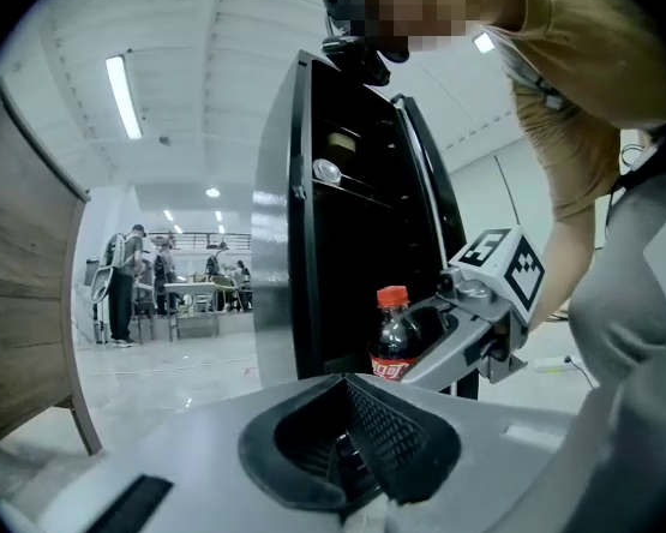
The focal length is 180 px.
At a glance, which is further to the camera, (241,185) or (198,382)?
(241,185)

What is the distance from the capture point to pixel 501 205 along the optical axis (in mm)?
2353

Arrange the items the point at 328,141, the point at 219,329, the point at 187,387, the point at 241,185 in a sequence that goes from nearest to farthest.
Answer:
1. the point at 328,141
2. the point at 187,387
3. the point at 219,329
4. the point at 241,185

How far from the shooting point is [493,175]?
2380mm

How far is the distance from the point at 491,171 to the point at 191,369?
471.1 cm

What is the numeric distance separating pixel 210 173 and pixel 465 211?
480.5cm

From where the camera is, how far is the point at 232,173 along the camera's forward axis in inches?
120.71

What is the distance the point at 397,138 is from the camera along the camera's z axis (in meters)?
0.472

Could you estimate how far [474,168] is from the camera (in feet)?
8.671

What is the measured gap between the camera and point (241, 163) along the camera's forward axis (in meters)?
2.897

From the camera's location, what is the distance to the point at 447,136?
8.170 ft

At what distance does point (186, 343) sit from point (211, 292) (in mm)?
853

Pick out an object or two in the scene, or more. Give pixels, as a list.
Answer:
- fridge [323, 215]

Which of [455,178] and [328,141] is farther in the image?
[455,178]

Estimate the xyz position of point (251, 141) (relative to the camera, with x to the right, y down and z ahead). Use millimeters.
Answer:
(-1286, -1983, 2466)

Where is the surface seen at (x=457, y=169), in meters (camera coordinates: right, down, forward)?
(2.389, -1.948, 2.902)

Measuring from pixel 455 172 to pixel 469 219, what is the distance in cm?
99.5

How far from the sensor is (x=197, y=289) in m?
2.252
